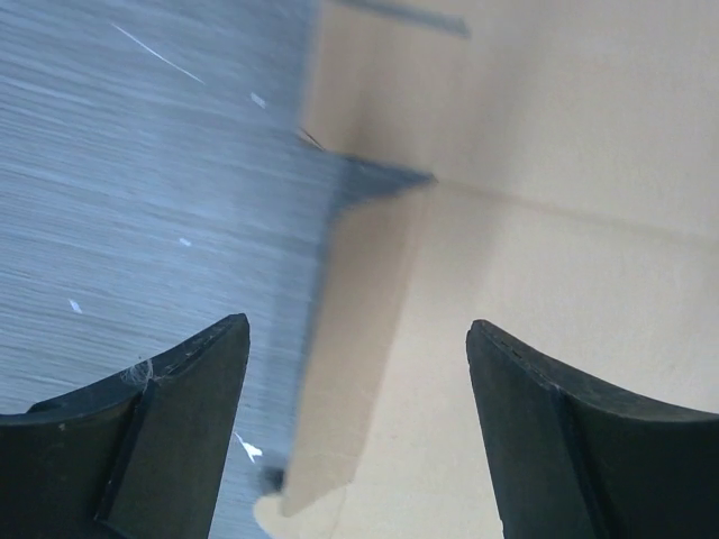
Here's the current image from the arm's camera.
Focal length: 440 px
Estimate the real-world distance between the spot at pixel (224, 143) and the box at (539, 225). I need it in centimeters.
14.4cm
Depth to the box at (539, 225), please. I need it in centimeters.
19.9cm
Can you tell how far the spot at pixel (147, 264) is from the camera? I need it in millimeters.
208mm
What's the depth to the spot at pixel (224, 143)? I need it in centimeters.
18.7cm
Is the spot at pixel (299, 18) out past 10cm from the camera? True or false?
true
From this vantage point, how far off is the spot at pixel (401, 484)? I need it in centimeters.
25.8cm
